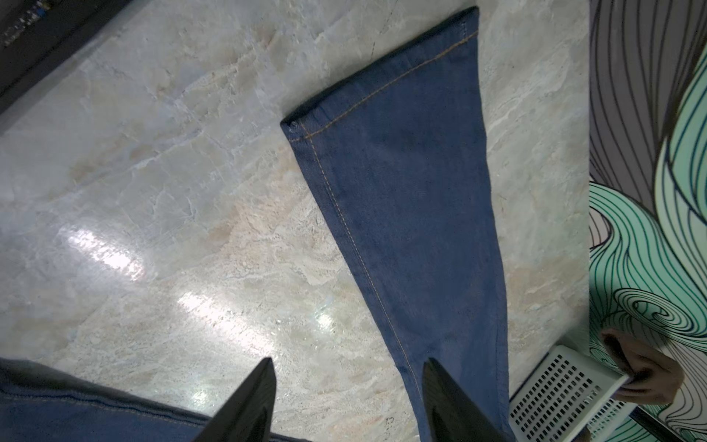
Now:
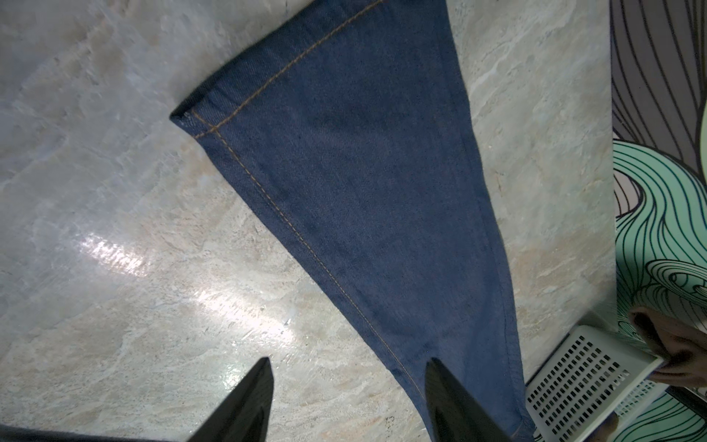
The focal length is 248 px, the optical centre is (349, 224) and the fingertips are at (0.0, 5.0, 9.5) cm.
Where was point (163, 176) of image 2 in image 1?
[260, 169]
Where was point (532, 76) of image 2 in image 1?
[533, 124]
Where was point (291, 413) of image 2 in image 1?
[308, 400]
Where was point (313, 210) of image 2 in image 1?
[361, 210]
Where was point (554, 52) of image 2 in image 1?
[549, 108]
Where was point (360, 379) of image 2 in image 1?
[371, 373]
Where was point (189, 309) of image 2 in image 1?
[251, 284]
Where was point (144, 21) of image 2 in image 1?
[277, 54]
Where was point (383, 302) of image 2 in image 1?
[401, 299]
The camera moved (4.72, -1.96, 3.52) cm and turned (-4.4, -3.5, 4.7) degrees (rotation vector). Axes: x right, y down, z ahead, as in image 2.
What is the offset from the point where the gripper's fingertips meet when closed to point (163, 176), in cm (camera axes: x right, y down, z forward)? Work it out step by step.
Match in image 1: (260, 169)
Lens distortion: small
Without the rotation = (260, 169) rotated by (4.4, 3.5, -4.7) degrees = (270, 157)
Shift in x = 270 - 163 = 107 px
Pixels from centre = 270 - 349 = -79 px
Depth = (focal length · move right - pixels from centre · move ahead) / shift = (248 · 4.72 - (-79) · 3.52) / 107 = (1170.56 - (-278.08)) / 107 = 1448.64 / 107 = 13.5 cm
Right of the camera = (x - centre x) · depth / focal length = (163 - 349) · 13.5 / 248 = -10.1 cm
Down from the camera = (y - centre y) · depth / focal length = (176 - 224) · 13.5 / 248 = -2.6 cm
Offset = (right, down, depth) - fingertips = (-10.1, -2.6, 13.5) - (0.0, 5.0, 9.5) = (-10.1, -7.6, 4.0) cm
Between the fingers? no
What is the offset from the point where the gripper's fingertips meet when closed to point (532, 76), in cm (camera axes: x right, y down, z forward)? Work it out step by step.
Match in image 1: (533, 124)
Lens distortion: small
Without the rotation = (533, 124) rotated by (4.4, 3.5, -4.7) degrees = (555, 78)
Shift in x = 555 - 532 = 23 px
Pixels from centre = 555 - 349 = 206 px
Depth = (focal length · move right - pixels from centre · move ahead) / shift = (248 · 4.72 - 206 · 3.52) / 23 = (1170.56 - 725.12) / 23 = 445.44 / 23 = 19.4 cm
Right of the camera ≈ 14.4 cm
Down from the camera ≈ -10.9 cm
Offset = (right, down, depth) - fingertips = (14.4, -10.9, 19.4) - (0.0, 5.0, 9.5) = (14.4, -15.9, 9.9) cm
Between the fingers? no
